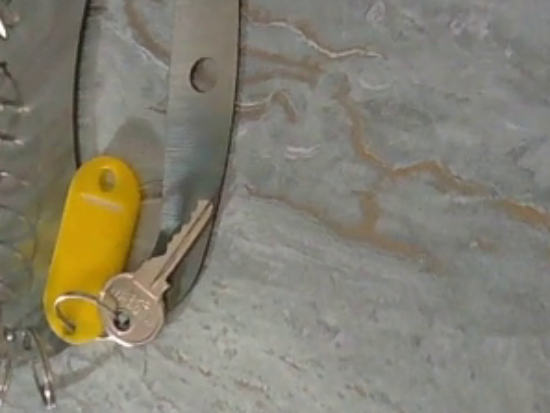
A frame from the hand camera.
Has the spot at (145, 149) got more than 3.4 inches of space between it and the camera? yes
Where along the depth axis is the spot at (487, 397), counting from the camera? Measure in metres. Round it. It's about 0.13 metres away.
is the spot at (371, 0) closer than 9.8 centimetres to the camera no
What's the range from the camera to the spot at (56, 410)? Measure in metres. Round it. Looks like 0.19 metres.
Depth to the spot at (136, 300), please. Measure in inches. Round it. Its depth is about 7 inches.
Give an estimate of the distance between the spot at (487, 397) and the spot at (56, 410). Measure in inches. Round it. roughly 5 inches
